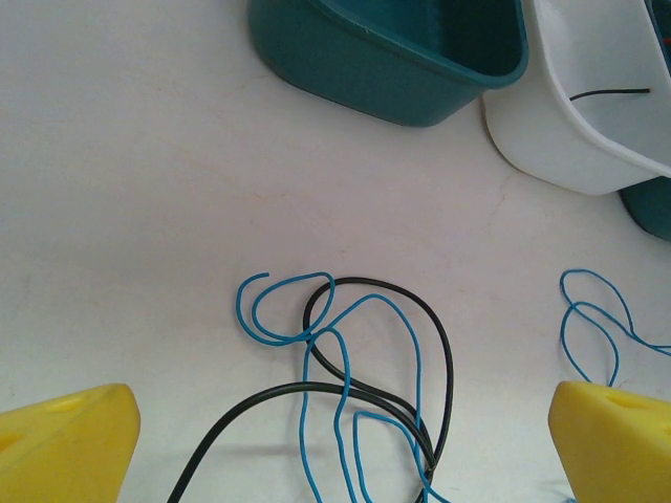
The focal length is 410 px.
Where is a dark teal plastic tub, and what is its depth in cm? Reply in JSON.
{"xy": [404, 62], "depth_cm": 19.9}
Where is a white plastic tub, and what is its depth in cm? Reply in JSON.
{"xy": [594, 146], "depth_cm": 25.6}
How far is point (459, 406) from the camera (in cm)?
21.7
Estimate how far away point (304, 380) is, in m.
0.182
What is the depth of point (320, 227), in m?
0.213
